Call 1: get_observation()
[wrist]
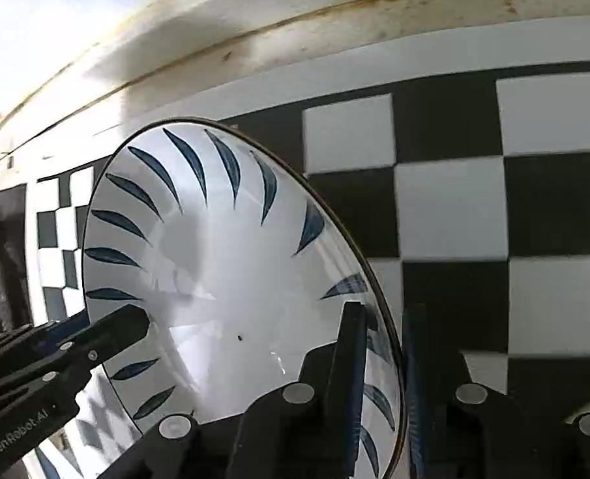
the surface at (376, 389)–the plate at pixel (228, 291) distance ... 73 millimetres
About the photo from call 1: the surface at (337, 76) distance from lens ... 163 millimetres
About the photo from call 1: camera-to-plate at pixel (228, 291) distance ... 169 millimetres
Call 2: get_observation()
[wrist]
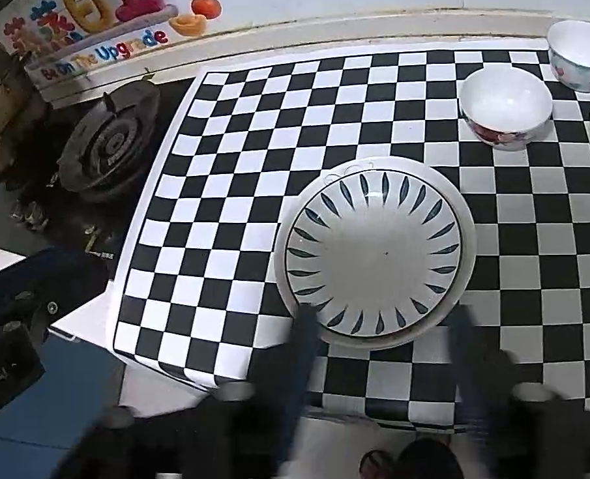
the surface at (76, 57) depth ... 801 millimetres
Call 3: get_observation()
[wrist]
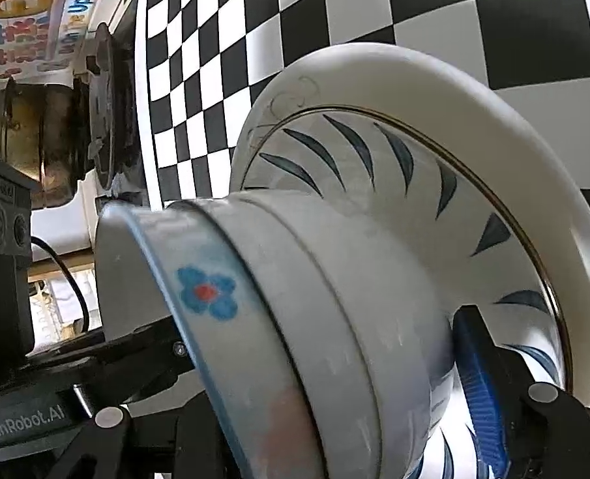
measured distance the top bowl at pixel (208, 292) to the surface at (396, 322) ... 43 millimetres
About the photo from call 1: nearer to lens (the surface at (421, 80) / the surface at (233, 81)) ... The surface at (421, 80)
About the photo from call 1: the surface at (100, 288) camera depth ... 202 millimetres
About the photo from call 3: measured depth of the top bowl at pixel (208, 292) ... 76 millimetres
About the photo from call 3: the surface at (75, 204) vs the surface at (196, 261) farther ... The surface at (75, 204)
